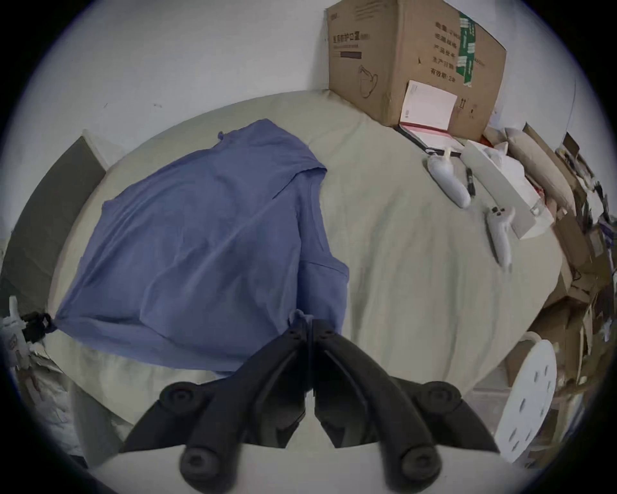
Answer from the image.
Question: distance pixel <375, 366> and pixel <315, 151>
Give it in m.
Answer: Around 0.366 meters

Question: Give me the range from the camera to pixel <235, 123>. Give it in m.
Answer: Around 0.479 meters

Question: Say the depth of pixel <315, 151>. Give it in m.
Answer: Around 0.336 meters

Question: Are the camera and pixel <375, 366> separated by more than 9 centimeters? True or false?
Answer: False

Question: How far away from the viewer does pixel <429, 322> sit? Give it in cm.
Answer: Around 16.6 centimeters

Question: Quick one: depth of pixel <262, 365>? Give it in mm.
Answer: Around 61 millimeters

